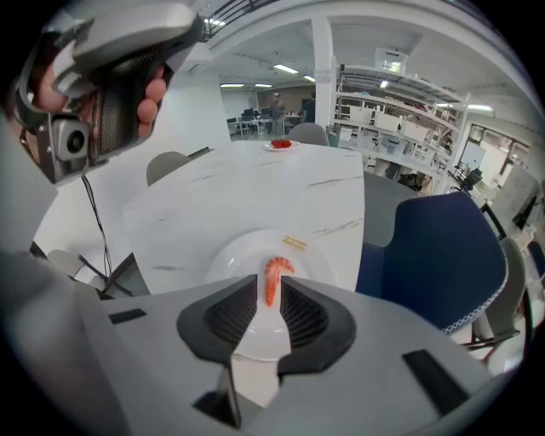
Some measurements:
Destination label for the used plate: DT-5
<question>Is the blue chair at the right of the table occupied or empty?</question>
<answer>The blue chair is empty.</answer>
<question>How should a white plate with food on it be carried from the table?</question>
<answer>Level and steadily, without tilting</answer>
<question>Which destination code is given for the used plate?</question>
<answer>The used plate should go to DT-5.</answer>
<question>How far from the camera would you say the surface at <342, 178> is? Report lengths in m. Leave out the unit.</question>
<answer>0.304</answer>
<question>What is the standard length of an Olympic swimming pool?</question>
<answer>50 metres</answer>
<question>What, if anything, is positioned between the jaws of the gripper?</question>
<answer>An orange shrimp lies between the gripper's open jaws.</answer>
